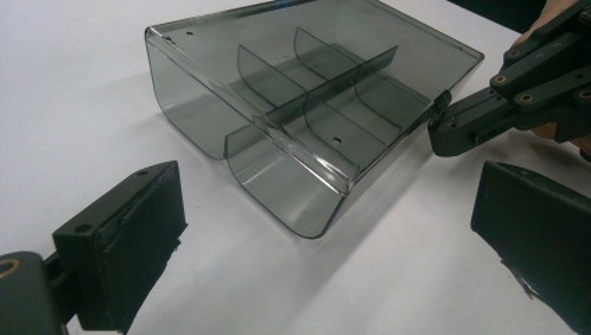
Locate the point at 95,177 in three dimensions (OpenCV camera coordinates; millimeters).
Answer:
(-93, 5, 140)

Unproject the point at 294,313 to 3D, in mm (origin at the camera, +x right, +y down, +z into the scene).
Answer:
(0, 57, 119)

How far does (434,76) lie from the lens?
235mm

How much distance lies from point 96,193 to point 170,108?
0.184ft

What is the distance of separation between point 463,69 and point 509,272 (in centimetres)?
14.1

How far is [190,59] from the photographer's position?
0.446 feet

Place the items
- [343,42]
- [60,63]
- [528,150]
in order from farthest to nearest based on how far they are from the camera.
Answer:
[343,42] > [528,150] > [60,63]

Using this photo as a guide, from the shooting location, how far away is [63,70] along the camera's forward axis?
0.599 ft

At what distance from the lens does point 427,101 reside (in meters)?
0.246

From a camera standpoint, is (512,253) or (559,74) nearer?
(512,253)

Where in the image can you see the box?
[307,91]

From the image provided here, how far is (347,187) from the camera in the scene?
0.345 feet

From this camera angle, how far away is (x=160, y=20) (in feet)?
0.812

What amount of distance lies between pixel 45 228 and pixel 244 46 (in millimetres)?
145

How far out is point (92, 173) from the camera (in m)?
0.141

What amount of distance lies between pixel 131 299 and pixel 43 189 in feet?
0.313

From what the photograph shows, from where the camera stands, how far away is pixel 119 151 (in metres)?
0.152

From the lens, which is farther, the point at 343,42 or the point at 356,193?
the point at 343,42
